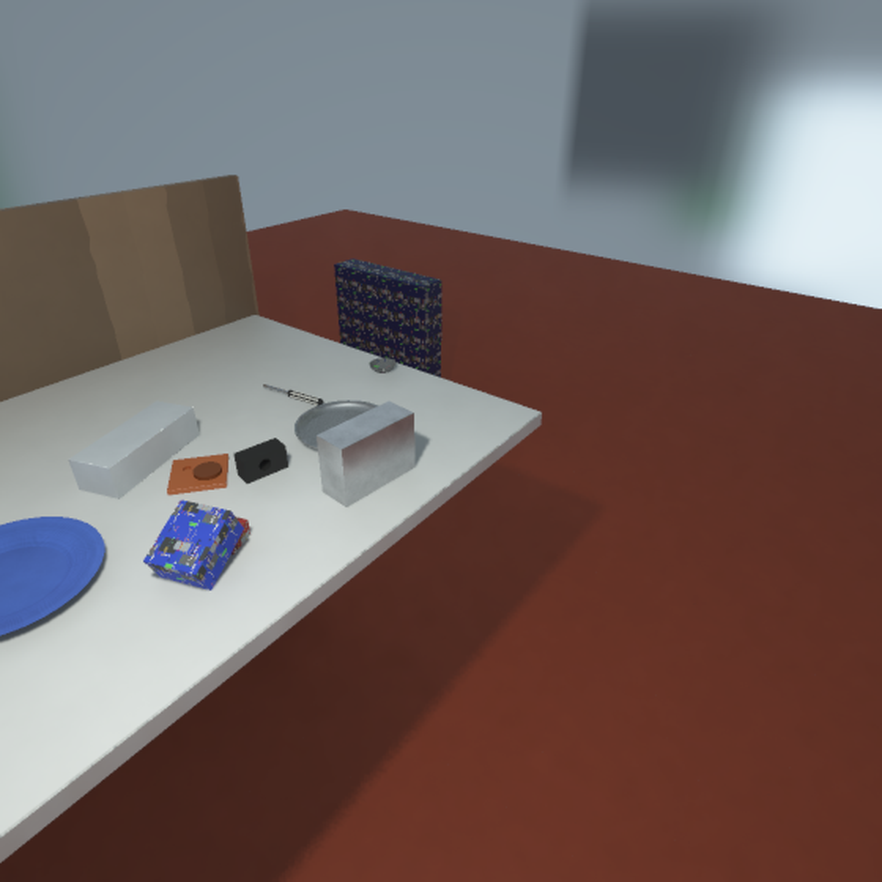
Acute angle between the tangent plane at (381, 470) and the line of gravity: 0 degrees
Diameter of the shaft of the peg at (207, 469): 4.2 centimetres
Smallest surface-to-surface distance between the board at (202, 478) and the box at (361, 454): 14.5 centimetres
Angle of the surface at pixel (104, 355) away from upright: 1 degree
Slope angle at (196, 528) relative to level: 22 degrees
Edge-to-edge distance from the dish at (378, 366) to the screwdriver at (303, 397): 15.4 centimetres
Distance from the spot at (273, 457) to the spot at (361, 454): 16.4 centimetres
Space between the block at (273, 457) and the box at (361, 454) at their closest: 9.2 centimetres
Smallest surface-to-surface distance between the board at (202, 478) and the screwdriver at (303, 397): 20.3 centimetres
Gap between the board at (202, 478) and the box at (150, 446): 1.6 centimetres
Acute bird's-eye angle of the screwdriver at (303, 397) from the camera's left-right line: 29 degrees
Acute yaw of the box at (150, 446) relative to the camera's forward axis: 17 degrees
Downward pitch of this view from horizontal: 32 degrees
